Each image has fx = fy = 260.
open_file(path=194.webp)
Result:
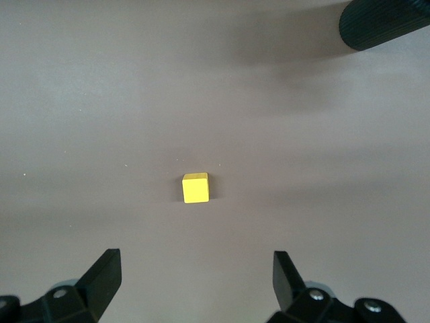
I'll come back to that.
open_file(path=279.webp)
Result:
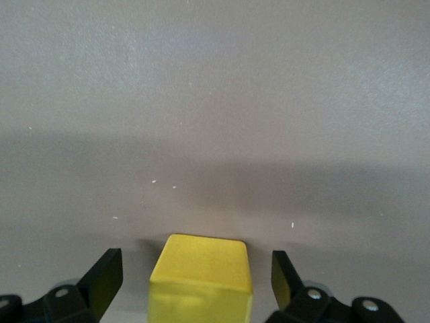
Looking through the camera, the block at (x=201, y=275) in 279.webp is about 121 millimeters away.
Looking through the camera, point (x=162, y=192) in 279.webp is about 162 millimeters away.
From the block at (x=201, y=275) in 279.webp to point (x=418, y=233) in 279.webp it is 141 millimeters.
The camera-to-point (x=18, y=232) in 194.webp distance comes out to 585 millimeters.
